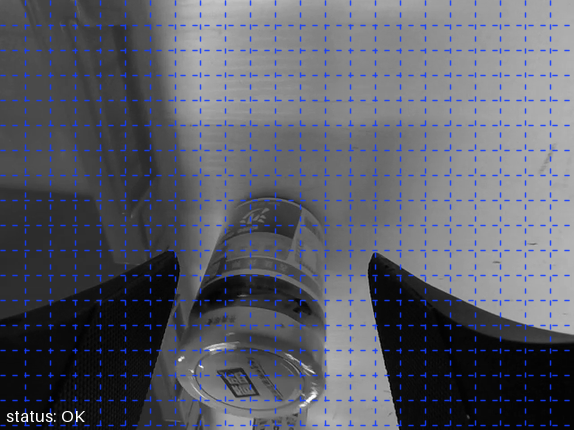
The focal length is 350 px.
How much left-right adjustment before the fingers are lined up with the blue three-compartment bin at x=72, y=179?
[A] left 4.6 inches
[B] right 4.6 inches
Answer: [A] left 4.6 inches
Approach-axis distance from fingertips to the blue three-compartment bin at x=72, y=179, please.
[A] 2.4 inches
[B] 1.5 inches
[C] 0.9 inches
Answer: [A] 2.4 inches
